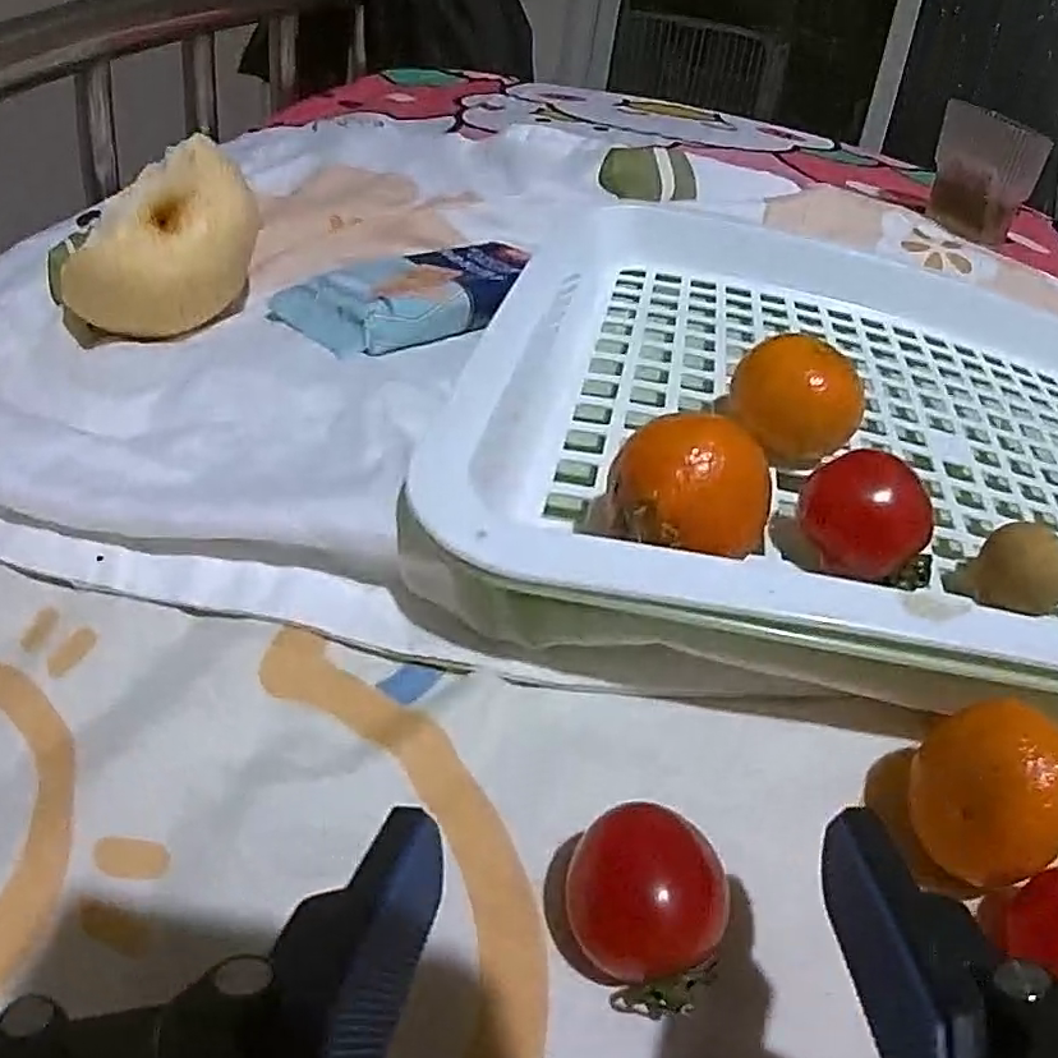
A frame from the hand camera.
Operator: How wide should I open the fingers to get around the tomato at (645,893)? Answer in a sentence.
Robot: It measures about 2.8 cm.
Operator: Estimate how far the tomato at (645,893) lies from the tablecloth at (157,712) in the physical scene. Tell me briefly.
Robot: Around 11.5 cm, point to point.
